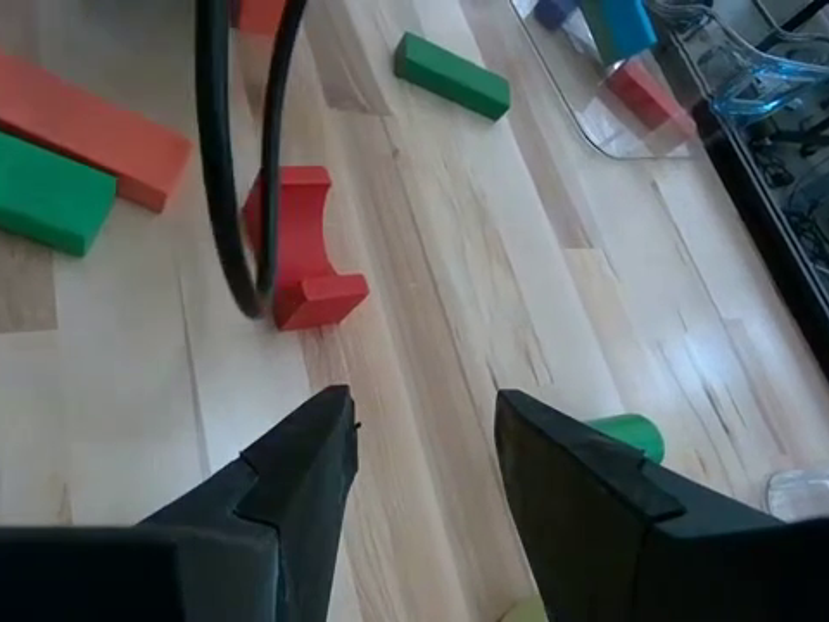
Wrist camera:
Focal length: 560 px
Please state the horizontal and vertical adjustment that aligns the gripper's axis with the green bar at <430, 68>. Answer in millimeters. To line the gripper up with the green bar at <430, 68> in its own frame, it should move 22 millimeters to the right and 75 millimeters up.
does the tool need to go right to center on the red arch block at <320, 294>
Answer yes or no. No
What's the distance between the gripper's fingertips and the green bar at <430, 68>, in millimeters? The distance separating the green bar at <430, 68> from the fingertips is 268 millimeters.
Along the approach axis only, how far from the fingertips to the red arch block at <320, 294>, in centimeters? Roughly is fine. The approach depth from the fingertips to the red arch block at <320, 294> is about 10 centimeters.
